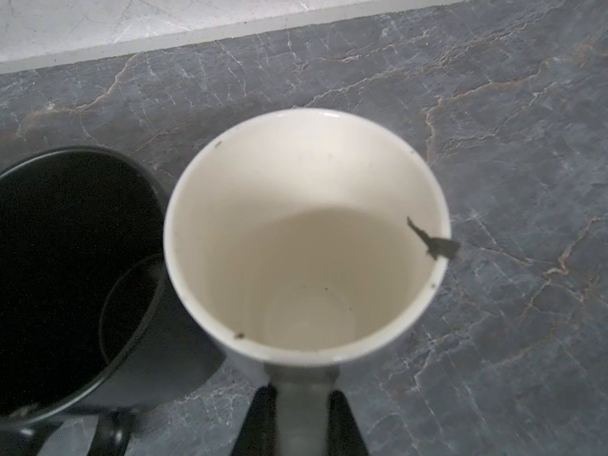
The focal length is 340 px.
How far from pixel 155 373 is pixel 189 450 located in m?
0.08

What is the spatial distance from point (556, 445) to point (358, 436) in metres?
0.15

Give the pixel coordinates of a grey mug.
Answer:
(306, 244)

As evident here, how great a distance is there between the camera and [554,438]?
16.6 cm

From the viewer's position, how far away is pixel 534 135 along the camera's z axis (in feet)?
0.75

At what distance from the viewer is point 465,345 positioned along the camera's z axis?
7.19 inches

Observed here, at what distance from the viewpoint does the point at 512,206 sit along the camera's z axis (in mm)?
211

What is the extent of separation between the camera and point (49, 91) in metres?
0.26

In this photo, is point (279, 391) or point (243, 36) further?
point (243, 36)

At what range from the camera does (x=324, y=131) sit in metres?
0.11

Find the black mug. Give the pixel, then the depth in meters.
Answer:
(35, 276), 0.143 meters

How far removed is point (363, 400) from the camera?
175 mm

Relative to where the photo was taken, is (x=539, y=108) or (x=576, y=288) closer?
(x=576, y=288)

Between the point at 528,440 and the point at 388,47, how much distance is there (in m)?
0.25

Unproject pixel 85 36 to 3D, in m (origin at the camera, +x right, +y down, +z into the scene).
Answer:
(-0.191, -0.157, 0.288)

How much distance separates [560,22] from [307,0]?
0.688ft

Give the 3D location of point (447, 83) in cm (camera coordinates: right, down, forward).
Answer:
(10.7, -10.1, 24.8)

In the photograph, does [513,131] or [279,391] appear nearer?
[279,391]

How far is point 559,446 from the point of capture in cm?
16.5
